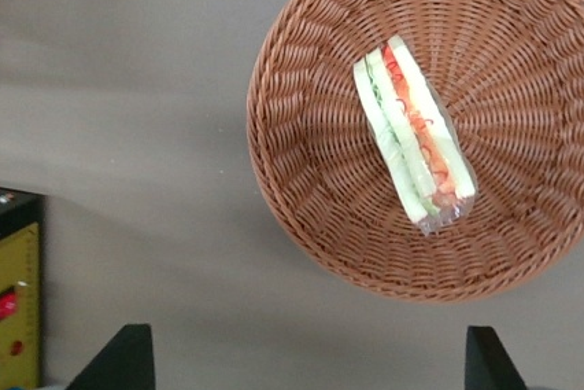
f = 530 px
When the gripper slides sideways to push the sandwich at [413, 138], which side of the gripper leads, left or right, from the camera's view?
right
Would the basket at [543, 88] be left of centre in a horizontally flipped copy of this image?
yes
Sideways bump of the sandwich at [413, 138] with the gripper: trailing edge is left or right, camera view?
left
